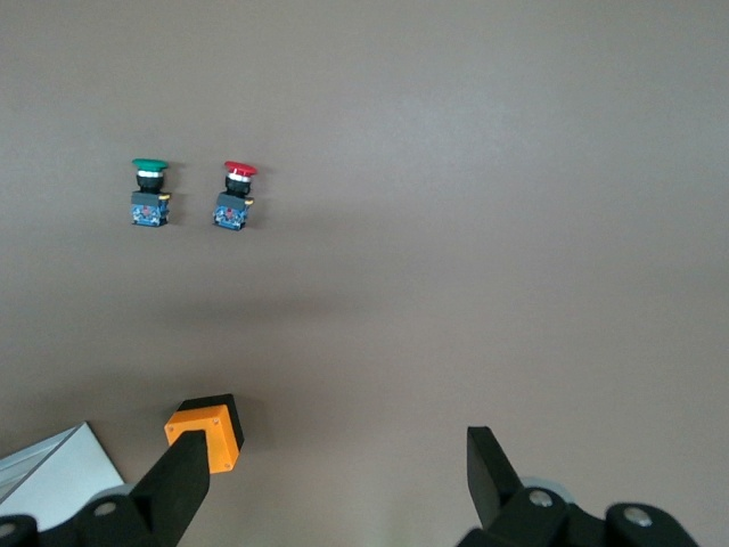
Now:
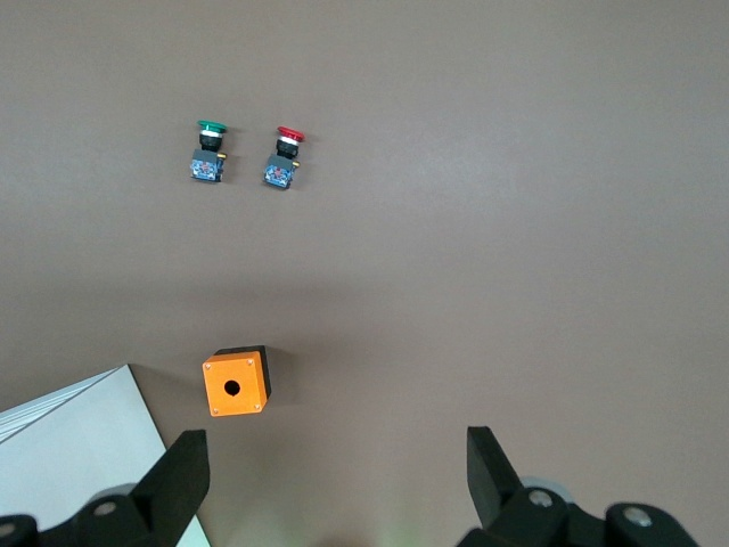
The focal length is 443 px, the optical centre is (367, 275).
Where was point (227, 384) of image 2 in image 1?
hidden
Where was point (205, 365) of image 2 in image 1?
[168, 426]
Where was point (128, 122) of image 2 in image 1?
[53, 161]
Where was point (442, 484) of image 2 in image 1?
[429, 518]
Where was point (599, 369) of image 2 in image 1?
[589, 397]
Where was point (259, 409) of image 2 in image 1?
[230, 467]
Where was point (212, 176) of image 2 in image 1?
[155, 220]
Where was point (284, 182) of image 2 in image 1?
[237, 224]
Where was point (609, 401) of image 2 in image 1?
[599, 427]
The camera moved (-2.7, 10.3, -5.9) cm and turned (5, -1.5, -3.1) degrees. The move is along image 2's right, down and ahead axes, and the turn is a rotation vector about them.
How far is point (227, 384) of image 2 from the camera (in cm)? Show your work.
Same point in image 1: hidden, so can't triangulate
Estimated depth ≈ 60.7 cm
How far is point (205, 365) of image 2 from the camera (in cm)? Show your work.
Same point in image 1: (168, 426)
Lens distortion: small
Corrected for the turn = (168, 426) rotated by (-5, 1.5, 3.1) degrees = (166, 457)
Shift in y = 457 - 365 = 92 px
Pixels from centre = 457 - 275 = 182 px
Depth = (focal length · move down - pixels from centre · move ahead) / shift = (443 · 10.3 - 182 · (-5.9)) / 92 = (4562.9 - (-1073.8)) / 92 = 5636.7 / 92 = 61.3 cm
